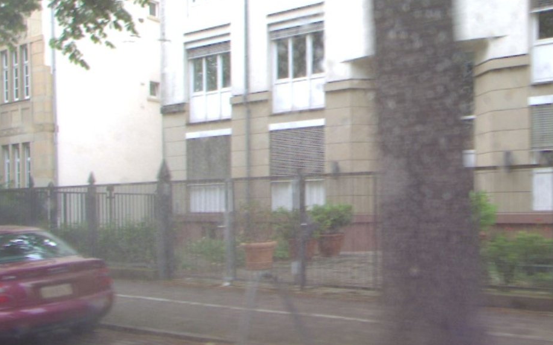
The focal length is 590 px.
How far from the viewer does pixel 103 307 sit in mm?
7645

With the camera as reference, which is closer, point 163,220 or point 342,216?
point 163,220

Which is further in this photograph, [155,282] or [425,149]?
[155,282]

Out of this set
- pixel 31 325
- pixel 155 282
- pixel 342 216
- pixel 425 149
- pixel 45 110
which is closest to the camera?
pixel 425 149

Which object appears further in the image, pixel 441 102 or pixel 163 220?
pixel 163 220

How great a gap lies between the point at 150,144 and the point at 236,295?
21661 mm

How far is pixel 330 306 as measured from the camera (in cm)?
854

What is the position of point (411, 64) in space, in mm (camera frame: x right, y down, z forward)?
(898, -697, 3897)

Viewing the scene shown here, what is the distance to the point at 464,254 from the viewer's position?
3.78 m

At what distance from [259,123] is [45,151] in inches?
473

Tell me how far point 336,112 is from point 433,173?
1351 centimetres

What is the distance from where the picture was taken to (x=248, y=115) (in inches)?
764

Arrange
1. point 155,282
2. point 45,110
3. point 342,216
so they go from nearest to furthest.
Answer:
1. point 155,282
2. point 342,216
3. point 45,110

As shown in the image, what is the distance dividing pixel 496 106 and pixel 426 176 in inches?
433

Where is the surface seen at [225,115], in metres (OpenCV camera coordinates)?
(-1.59, -1.81, 20.49)

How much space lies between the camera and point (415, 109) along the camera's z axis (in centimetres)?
387

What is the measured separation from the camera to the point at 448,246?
376 cm

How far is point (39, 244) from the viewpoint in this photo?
8.20 metres

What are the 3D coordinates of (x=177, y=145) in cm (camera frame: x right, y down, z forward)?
(-328, -87, 2169)

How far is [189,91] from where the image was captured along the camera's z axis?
21563mm

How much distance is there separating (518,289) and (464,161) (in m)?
4.64

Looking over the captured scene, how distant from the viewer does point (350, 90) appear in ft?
55.3

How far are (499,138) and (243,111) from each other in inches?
343
